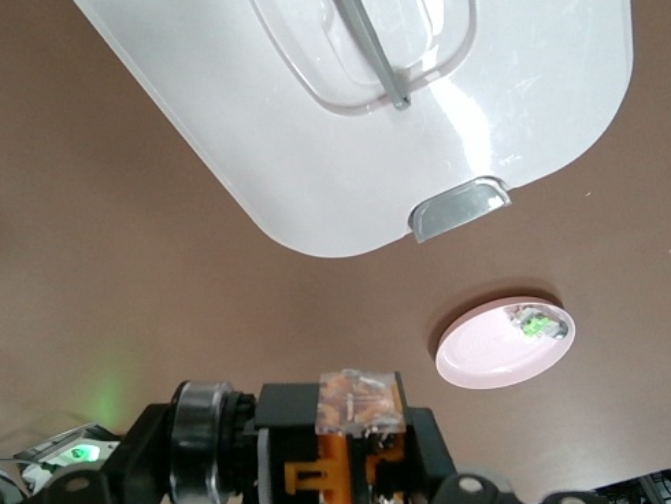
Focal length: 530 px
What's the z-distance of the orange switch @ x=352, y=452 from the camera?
13.2 centimetres, roughly.
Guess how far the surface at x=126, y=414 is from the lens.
That's 74.0 centimetres.
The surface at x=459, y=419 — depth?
Estimated at 86.1 centimetres.
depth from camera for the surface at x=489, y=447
It's roughly 94.7 centimetres from the lens.
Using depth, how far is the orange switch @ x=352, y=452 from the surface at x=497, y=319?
It comes to 57.5 centimetres.
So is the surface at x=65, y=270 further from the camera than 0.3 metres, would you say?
yes
